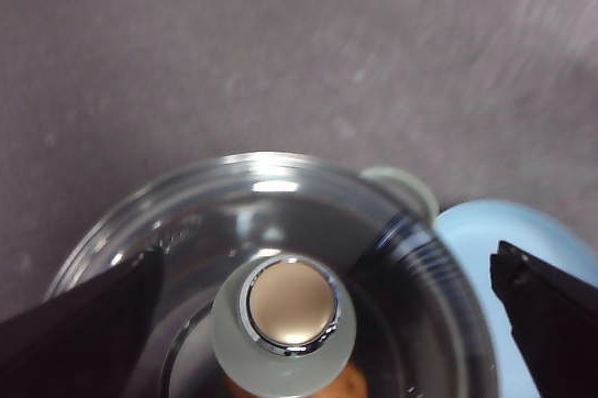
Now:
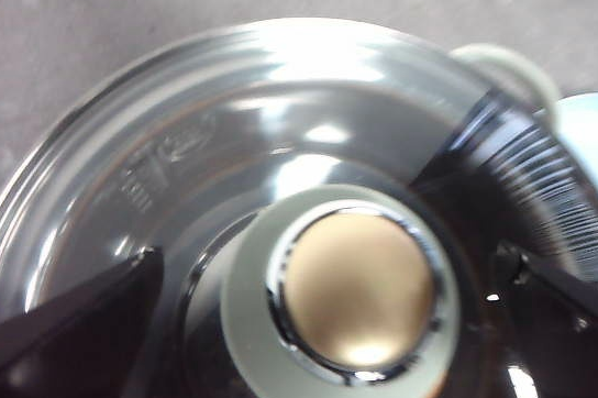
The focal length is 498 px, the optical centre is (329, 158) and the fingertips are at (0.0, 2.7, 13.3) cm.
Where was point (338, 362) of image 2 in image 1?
[280, 342]
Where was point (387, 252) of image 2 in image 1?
[307, 281]
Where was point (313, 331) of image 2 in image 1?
[265, 325]
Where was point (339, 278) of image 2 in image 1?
[280, 296]
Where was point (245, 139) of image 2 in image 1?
[220, 236]
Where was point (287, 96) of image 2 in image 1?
[252, 205]
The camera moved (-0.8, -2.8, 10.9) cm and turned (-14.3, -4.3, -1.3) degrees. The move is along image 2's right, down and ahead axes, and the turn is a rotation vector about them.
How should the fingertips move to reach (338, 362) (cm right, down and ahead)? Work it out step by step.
In image 1: (280, 342)
Lens distortion: small
Without the rotation = (280, 342) rotated by (14.3, 4.3, 1.3) degrees = (317, 209)
Shift in y = 209 - 362 = -153 px
Pixels from centre = 209 - 158 = 51 px
Depth = (focal length * move down - pixels from centre * move ahead) / shift = (498 * (-2.8) - 51 * 10.9) / (-153) = (-1394.4 - 555.9) / (-153) = -1950.3 / (-153) = 12.7 cm
Right of the camera = (x - centre x) * depth / focal length = (338 - 329) * 12.7 / 498 = 0.2 cm
Down from the camera = (y - centre y) * depth / focal length = (362 - 158) * 12.7 / 498 = 5.2 cm
Offset = (right, down, depth) - fingertips = (0.2, 5.2, 12.7) - (0.0, 2.7, 13.3) = (0.2, 2.5, -0.6) cm
Between the fingers? no
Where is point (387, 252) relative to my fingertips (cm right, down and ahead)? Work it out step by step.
In image 1: (307, 281)
Lens distortion: small
Without the rotation = (307, 281) rotated by (14.3, 4.3, 1.3) degrees = (343, 154)
Shift in y = 154 - 252 = -98 px
Pixels from centre = 154 - 158 = -4 px
Depth = (focal length * move down - pixels from centre * move ahead) / shift = (498 * (-2.8) - (-4) * 10.9) / (-98) = (-1394.4 - (-43.6)) / (-98) = -1350.8 / (-98) = 13.8 cm
Right of the camera = (x - centre x) * depth / focal length = (387 - 329) * 13.8 / 498 = 1.6 cm
Down from the camera = (y - centre y) * depth / focal length = (252 - 158) * 13.8 / 498 = 2.6 cm
Offset = (right, down, depth) - fingertips = (1.6, 2.6, 13.8) - (0.0, 2.7, 13.3) = (1.6, -0.1, 0.5) cm
Between the fingers? maybe
